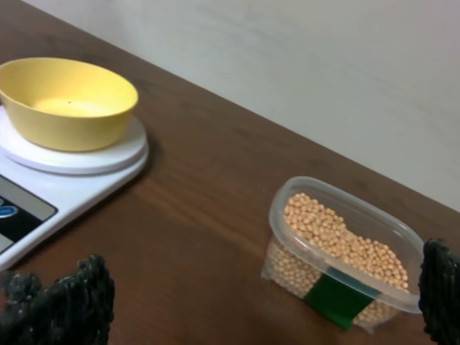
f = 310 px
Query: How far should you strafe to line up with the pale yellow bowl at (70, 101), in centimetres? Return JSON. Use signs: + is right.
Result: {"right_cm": -20.9}
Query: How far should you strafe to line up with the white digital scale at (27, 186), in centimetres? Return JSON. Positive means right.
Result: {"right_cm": -19.7}
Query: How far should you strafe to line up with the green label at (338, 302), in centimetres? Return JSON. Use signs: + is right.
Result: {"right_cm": 6.9}
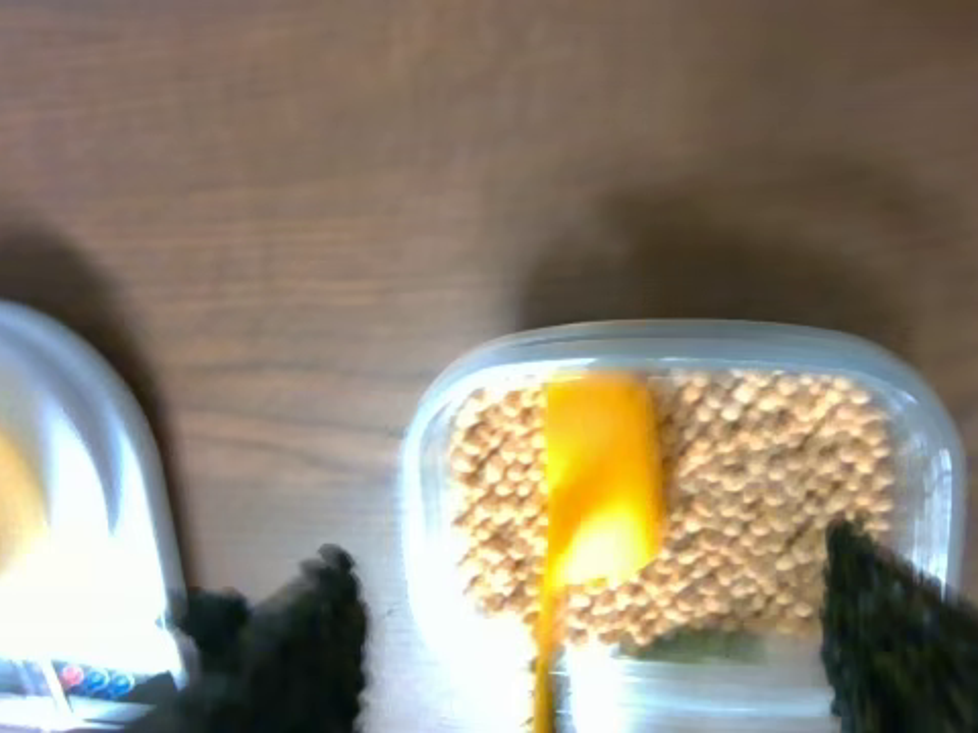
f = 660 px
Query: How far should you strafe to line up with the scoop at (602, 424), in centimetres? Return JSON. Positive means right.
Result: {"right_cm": 0.7}
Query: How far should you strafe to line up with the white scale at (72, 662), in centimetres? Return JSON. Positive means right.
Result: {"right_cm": -24.8}
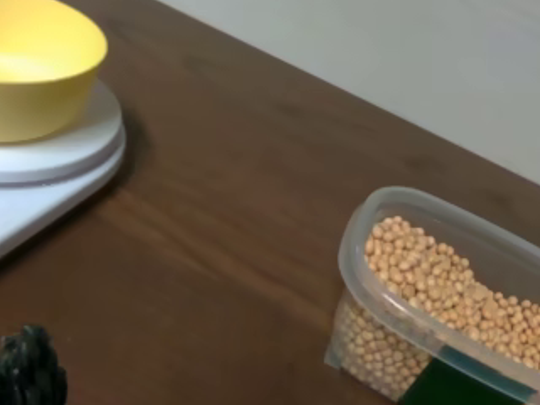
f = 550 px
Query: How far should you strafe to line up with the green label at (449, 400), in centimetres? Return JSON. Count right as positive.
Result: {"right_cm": 6.3}
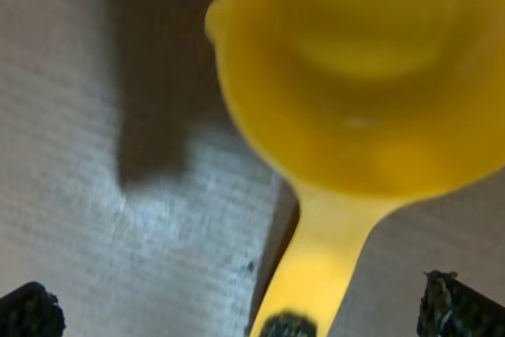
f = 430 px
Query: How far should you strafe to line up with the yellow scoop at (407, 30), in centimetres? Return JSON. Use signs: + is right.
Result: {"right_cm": 4.1}
